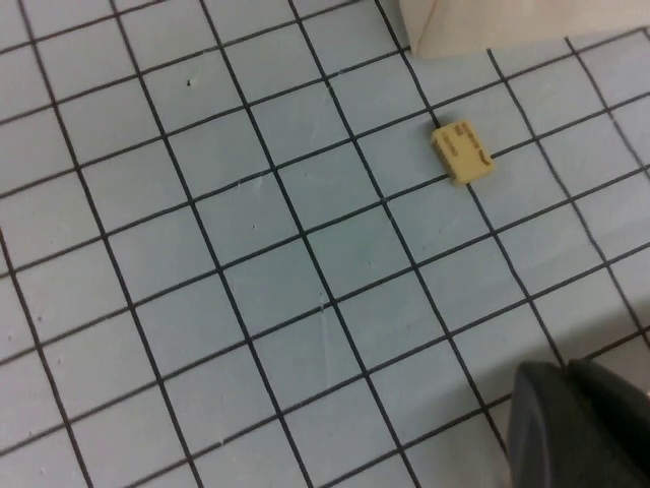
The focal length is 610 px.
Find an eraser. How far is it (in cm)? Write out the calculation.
Pixel: (462, 151)
Opposite edges: (446, 124), (477, 179)
Size in the image = sqrt((477 - 446)^2 + (179 - 124)^2) = 63 px
Real size ≈ 3.7 cm
Distance = focal length * real size / size in the image = 610 * 3.7 / 63 = 35.8 cm
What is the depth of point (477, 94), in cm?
37.0
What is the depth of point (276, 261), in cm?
34.1
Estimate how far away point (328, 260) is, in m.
0.343
